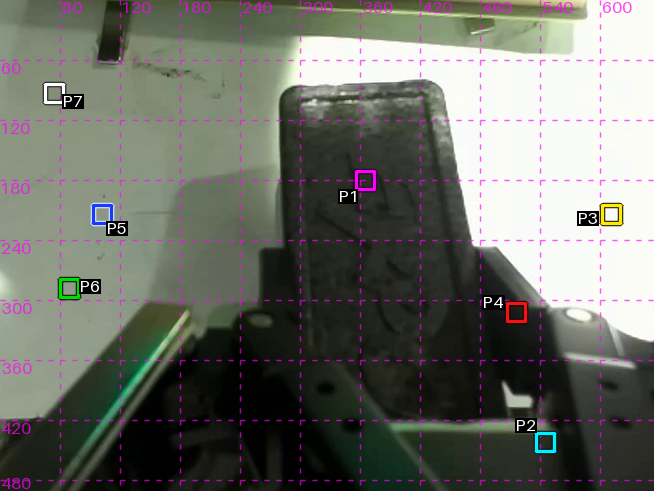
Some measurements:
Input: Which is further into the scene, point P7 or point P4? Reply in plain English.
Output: Between point P7 and point P4, the greater distance from the camera belongs to point P7.
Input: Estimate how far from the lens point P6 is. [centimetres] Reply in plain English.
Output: The distance from the camera to point P6 is 22.0 cm.
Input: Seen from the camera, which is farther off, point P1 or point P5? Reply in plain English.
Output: Between point P1 and point P5, the object deeper in the scene is point P5.
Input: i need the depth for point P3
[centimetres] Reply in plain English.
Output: The estimated depth of point P3 from the camera is 21.7 cm.
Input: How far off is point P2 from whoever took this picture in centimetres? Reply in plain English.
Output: Point P2 is at a depth of 9.9 cm.
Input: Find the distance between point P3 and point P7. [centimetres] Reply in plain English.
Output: Point P7 lies at a distance from point P3 of about 21.0 cm.
